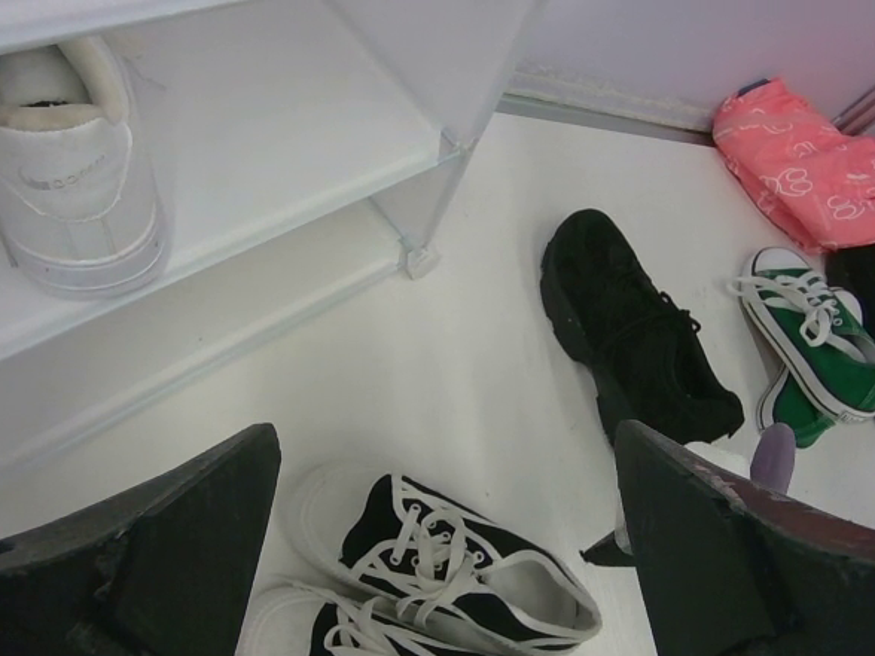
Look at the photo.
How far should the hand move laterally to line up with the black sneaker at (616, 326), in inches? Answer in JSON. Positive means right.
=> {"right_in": 6.2}
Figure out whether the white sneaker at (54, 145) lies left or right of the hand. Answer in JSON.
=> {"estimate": "left"}
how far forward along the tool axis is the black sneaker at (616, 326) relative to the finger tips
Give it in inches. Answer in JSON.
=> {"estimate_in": 11.2}
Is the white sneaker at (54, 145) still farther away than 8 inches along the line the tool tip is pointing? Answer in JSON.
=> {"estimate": false}
